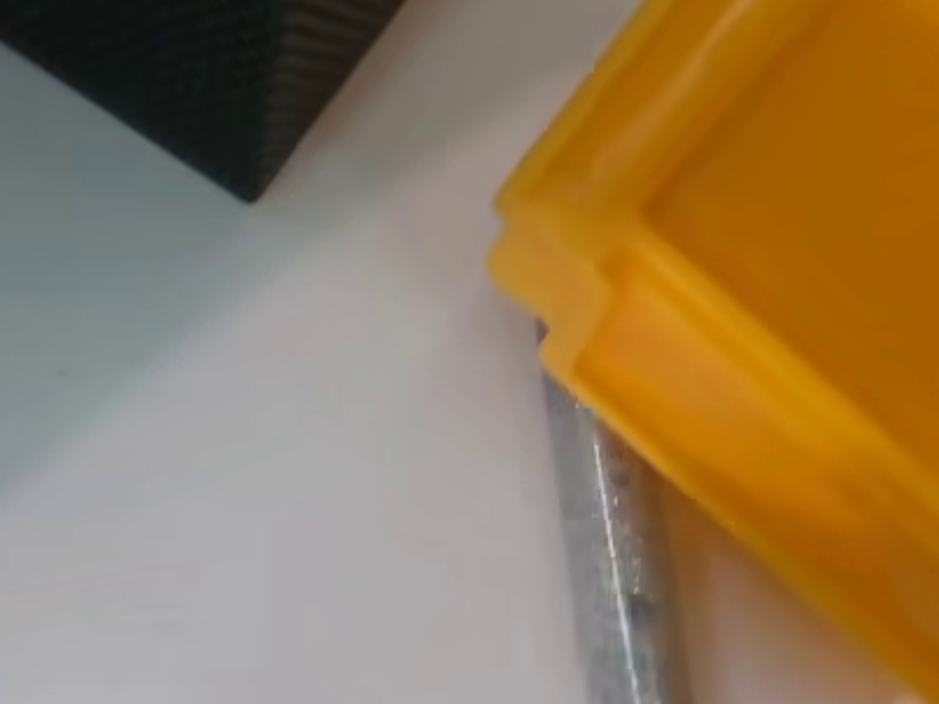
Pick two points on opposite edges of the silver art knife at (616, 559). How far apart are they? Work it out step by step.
Real size ≈ 1.3 cm
Endpoints: (569, 566), (664, 552)
Size in the image = sqrt((664 - 569)^2 + (566 - 552)^2) = 96 px
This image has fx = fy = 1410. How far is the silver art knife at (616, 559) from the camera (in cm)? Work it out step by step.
Depth = focal length * real size / size in the image = 1410 * 1.3 / 96 = 19.1 cm
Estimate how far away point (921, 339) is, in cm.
21.9
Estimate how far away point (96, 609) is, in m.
0.197
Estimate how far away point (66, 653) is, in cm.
19.4
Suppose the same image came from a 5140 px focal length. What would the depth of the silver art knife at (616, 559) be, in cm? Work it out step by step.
Depth = focal length * real size / size in the image = 5140 * 1.3 / 96 = 69.6 cm
